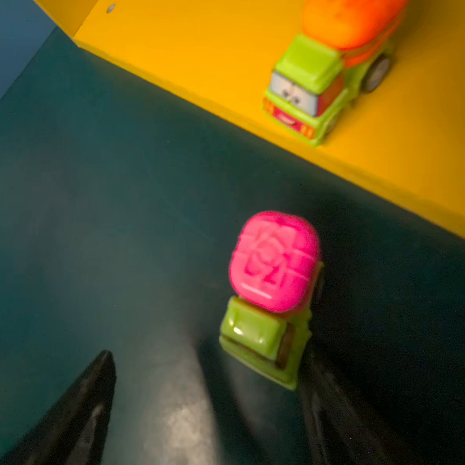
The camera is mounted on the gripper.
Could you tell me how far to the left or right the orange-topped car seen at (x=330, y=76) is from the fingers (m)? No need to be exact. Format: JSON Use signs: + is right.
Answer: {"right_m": 0.04}
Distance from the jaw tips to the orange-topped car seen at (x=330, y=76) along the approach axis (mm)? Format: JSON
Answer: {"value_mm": 33}
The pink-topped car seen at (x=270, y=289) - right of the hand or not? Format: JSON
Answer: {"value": true}
